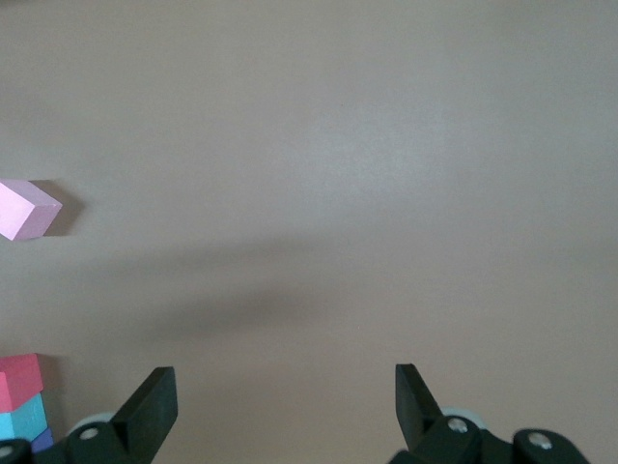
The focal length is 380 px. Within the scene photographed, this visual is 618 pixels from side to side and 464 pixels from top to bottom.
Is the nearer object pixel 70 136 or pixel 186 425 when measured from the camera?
pixel 70 136

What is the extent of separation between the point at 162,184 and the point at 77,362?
0.310 metres

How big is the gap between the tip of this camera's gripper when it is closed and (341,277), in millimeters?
406

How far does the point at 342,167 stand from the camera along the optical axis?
1.807 ft

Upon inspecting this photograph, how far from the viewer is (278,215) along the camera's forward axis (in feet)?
1.827

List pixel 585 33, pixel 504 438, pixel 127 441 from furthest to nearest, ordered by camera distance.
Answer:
pixel 504 438, pixel 585 33, pixel 127 441

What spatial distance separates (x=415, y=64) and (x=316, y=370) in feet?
1.578

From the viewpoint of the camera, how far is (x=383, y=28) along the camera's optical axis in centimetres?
53.2

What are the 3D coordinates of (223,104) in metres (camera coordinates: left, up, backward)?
(0.127, 0.187, -0.541)

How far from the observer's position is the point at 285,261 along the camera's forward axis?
56.3 cm

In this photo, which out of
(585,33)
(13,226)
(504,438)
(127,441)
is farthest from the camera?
(504,438)

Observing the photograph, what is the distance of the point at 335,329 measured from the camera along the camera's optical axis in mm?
573

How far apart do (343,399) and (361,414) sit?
38 millimetres

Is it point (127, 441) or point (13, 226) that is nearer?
point (127, 441)

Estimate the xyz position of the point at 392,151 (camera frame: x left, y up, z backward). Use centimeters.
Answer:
(-12.0, 12.1, -54.8)

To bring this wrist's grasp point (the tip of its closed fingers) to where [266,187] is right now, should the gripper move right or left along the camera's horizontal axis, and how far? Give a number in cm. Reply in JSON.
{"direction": "left", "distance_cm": 5.6}

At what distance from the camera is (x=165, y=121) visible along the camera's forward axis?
54.3 centimetres

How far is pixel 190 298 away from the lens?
1.864ft

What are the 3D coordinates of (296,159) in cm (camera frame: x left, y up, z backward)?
(2.1, 10.8, -54.9)

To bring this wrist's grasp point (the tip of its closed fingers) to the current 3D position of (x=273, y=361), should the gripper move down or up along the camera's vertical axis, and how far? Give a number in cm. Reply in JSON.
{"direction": "down", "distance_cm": 13.7}

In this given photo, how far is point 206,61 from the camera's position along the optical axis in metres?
0.535

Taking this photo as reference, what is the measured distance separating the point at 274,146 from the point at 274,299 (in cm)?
22.8

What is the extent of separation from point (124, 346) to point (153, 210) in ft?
0.714

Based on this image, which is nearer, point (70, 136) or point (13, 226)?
point (13, 226)

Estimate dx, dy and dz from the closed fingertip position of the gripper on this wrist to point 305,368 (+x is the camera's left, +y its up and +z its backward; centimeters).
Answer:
(-0.2, -15.0, -41.5)

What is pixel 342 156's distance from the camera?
1.802 ft

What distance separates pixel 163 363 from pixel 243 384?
129 millimetres
